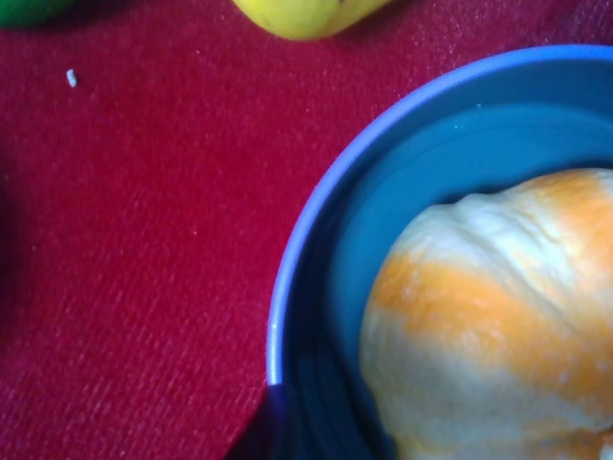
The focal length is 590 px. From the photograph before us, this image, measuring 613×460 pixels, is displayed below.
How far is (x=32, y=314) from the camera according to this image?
0.170m

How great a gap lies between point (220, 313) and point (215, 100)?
0.061 metres

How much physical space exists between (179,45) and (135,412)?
4.15 inches

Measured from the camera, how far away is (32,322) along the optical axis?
0.170 m

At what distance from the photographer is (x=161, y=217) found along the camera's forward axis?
0.172 meters

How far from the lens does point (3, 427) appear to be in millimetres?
170

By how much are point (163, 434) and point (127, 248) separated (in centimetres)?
5.4

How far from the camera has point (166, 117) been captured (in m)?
0.173

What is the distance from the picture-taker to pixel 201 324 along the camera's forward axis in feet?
0.562

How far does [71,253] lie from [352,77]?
9.5 centimetres

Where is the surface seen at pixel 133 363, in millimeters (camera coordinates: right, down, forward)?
(-49, 38, 171)

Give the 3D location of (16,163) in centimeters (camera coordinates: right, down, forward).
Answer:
(-8.2, -1.9, 17.2)

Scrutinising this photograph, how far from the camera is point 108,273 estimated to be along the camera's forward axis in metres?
0.171

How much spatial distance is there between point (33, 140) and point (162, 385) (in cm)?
7.9

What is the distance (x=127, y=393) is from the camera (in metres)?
0.171

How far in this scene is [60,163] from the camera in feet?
0.565

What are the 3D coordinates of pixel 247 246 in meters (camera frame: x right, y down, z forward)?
(-0.017, 0.005, 0.172)
